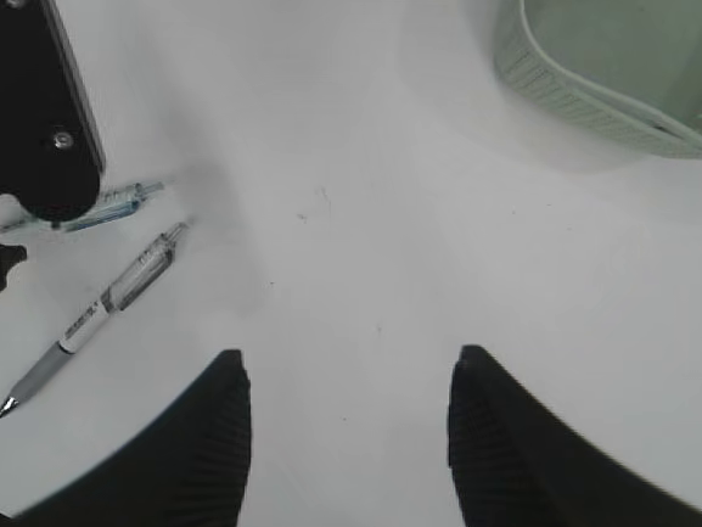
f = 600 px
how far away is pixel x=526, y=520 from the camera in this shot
Its depth is about 0.077 m.
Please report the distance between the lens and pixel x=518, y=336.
Pixel x=518, y=336 sits about 0.357 m away.
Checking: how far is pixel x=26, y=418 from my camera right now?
Close to 0.353 m.
